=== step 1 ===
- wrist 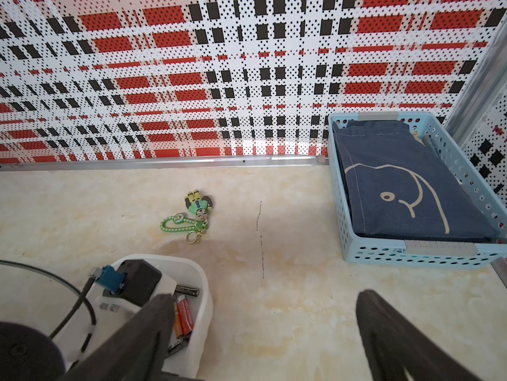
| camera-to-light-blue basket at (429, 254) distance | 258 mm |
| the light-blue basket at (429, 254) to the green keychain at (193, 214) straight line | 386 mm |
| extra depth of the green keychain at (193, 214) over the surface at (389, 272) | 115 mm |
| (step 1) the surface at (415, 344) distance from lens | 66 mm |
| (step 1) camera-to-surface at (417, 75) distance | 387 mm |
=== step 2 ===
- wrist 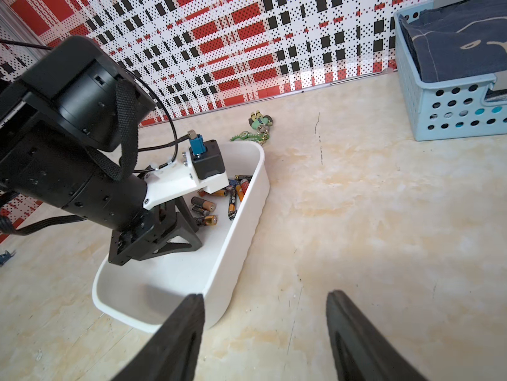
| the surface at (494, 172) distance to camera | 230 mm |
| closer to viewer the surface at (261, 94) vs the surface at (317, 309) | the surface at (317, 309) |
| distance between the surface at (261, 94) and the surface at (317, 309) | 554 mm |
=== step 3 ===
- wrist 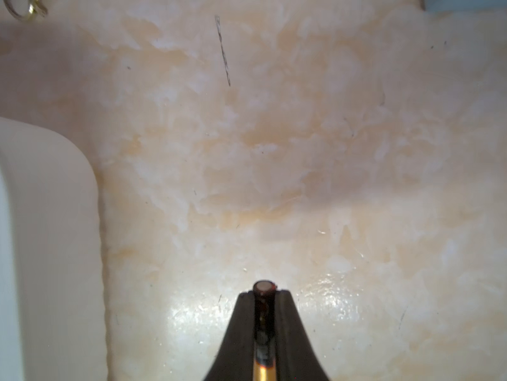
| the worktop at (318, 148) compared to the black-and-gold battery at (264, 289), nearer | the black-and-gold battery |
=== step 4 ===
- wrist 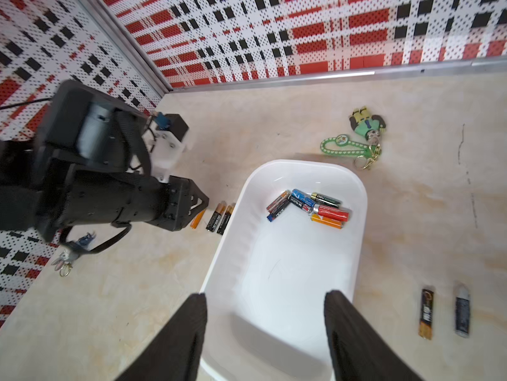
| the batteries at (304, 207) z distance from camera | 321 mm |
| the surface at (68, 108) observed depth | 189 mm |
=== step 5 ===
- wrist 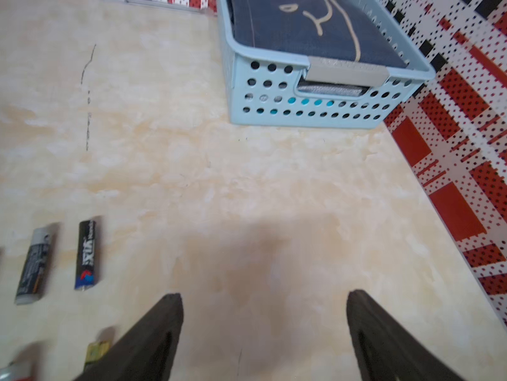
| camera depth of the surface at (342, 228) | 201 mm |
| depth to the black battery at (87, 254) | 149 mm |
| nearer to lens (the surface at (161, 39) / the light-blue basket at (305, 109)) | the light-blue basket at (305, 109) |
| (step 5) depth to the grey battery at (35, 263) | 142 mm |
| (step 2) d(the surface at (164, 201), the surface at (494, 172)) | 373 mm |
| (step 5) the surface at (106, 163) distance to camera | 191 mm |
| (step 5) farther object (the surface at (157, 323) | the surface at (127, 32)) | the surface at (127, 32) |
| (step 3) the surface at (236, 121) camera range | 150 mm |
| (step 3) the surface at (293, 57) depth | 143 mm |
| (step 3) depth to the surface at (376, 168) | 145 mm |
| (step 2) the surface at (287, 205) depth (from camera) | 307 mm |
